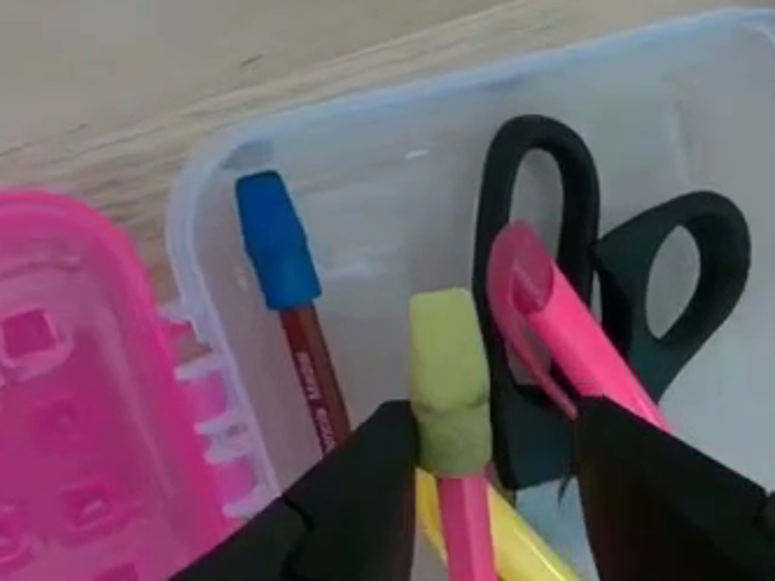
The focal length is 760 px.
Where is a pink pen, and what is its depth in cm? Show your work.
Location: (568, 337)
Edge pixels: (523, 372), (596, 320)
Span in the image = √((596 - 523)² + (372 - 320)²) = 90 px
Actual span ≈ 1.8 cm
Distance from the camera = focal length · actual span / span in the image = 760 · 1.8 / 90 = 15.2 cm
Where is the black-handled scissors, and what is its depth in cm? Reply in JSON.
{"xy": [636, 302], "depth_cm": 16.5}
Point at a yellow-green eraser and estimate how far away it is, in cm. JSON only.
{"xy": [451, 411], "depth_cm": 10.6}
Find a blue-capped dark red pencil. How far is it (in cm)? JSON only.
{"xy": [295, 320], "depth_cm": 14.6}
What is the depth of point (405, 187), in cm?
16.8
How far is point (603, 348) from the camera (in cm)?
15.2
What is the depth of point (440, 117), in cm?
17.1
